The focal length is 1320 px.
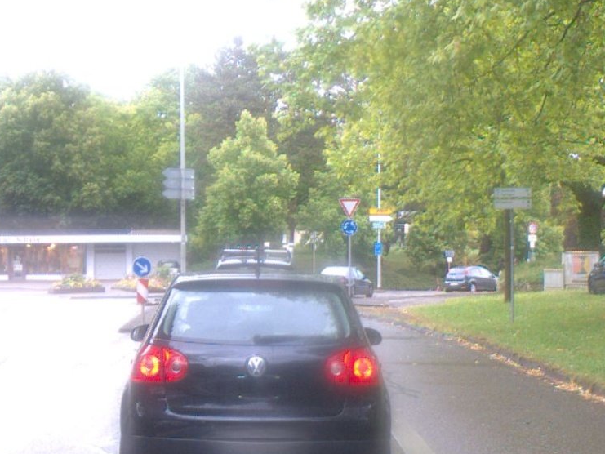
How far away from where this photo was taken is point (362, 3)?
28.7m

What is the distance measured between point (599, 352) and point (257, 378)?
14590mm

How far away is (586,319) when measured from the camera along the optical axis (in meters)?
28.1

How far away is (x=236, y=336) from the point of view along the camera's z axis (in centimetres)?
930

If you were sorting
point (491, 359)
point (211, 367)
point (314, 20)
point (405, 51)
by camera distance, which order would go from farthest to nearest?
point (405, 51), point (314, 20), point (491, 359), point (211, 367)

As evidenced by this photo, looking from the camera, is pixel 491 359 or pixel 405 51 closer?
pixel 491 359

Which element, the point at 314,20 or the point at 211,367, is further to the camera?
the point at 314,20

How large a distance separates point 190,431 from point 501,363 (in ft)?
48.2

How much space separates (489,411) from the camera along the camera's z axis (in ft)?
47.8

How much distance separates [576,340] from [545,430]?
10944 millimetres

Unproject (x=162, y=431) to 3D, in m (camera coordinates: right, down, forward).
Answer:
(-0.83, 1.15, 7.77)

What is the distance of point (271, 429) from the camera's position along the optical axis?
7.64 m

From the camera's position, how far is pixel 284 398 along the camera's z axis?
7.69m

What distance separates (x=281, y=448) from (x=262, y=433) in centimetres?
14

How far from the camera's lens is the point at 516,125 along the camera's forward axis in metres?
37.0

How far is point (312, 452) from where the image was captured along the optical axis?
25.0ft

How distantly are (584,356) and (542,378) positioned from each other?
1.62 m

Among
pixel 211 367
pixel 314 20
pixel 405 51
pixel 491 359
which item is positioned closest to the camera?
pixel 211 367

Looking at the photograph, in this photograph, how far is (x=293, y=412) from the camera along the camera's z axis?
7.70m

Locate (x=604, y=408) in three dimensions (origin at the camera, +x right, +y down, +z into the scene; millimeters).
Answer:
(3461, 1990, 15221)

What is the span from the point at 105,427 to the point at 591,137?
99.1 ft

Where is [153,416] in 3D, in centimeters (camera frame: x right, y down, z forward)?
(-88, 107, 772)

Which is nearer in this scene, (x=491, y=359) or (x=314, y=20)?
(x=491, y=359)
